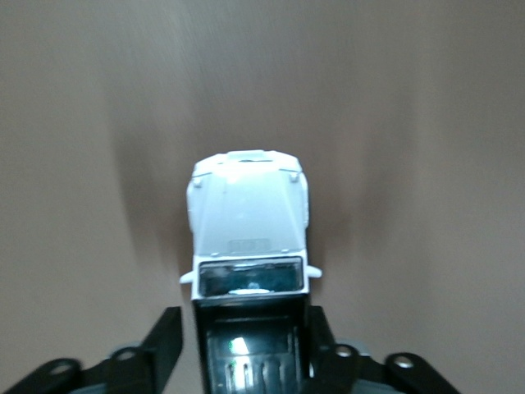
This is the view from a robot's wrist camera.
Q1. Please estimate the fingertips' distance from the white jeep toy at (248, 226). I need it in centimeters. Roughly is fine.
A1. Approx. 6 cm

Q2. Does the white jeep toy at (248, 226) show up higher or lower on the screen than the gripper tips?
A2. Higher

